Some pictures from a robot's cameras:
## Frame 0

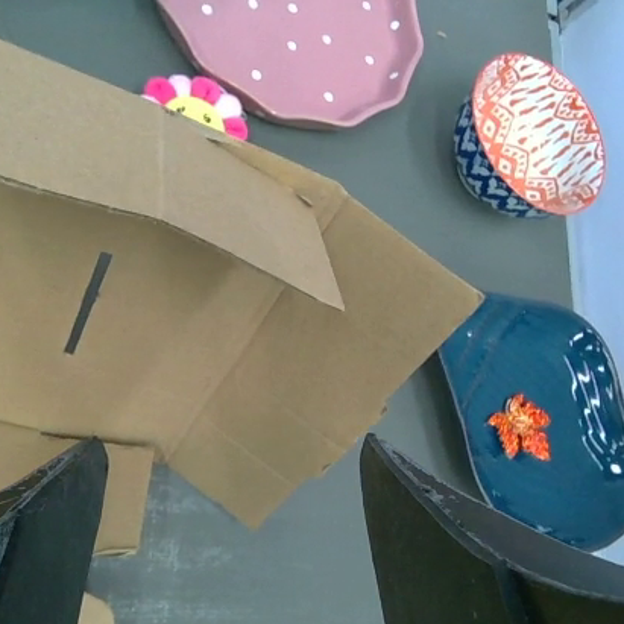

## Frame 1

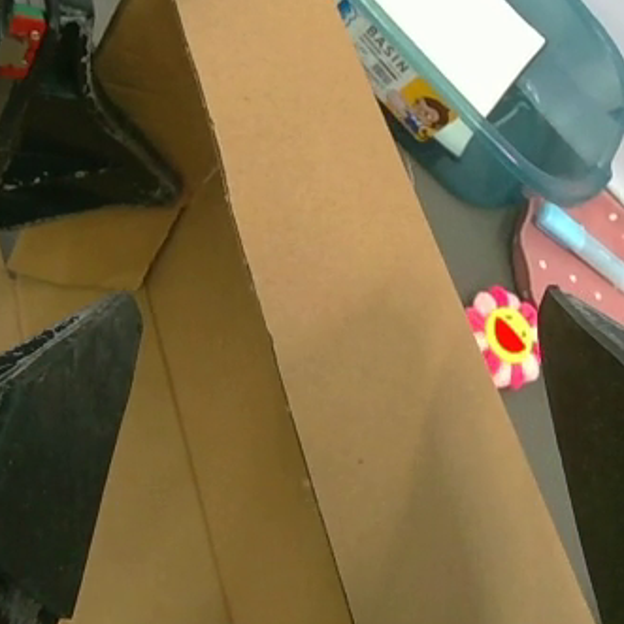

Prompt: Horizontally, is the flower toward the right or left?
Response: Right.

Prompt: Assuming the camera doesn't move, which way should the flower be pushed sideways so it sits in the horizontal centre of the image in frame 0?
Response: Right.

